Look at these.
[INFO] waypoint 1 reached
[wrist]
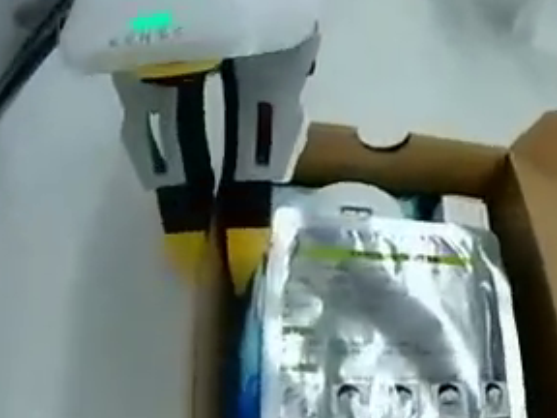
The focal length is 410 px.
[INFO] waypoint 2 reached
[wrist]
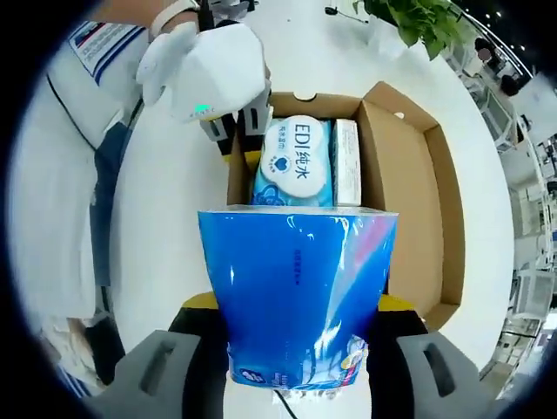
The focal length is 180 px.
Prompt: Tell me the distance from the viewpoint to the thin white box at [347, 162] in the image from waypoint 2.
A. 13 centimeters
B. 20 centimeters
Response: B

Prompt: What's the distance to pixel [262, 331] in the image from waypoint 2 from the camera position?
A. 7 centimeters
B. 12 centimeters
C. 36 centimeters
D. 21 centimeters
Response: A

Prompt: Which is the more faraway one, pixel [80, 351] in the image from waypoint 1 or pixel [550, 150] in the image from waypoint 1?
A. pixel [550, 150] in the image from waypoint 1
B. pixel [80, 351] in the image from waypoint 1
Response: B

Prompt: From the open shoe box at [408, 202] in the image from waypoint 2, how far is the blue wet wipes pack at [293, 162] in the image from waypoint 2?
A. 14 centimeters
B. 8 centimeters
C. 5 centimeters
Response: A

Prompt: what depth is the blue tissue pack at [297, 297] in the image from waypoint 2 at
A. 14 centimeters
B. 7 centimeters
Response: B

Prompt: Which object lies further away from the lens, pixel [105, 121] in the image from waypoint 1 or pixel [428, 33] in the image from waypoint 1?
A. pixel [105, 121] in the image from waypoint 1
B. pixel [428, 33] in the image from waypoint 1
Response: B

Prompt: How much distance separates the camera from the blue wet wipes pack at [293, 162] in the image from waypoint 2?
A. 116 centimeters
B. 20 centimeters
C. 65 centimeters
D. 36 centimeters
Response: B

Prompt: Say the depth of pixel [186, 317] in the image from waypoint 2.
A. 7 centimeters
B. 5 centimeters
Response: A

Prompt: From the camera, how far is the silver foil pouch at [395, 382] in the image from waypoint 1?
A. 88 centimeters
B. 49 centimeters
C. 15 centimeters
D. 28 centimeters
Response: C

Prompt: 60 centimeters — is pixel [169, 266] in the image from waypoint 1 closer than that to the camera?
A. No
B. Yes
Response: B

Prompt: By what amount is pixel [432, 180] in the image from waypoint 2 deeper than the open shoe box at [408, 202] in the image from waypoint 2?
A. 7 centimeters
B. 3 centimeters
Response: B

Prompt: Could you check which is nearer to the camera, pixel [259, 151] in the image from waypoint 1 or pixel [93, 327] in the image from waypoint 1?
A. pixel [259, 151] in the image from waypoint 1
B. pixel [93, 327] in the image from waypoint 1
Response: A

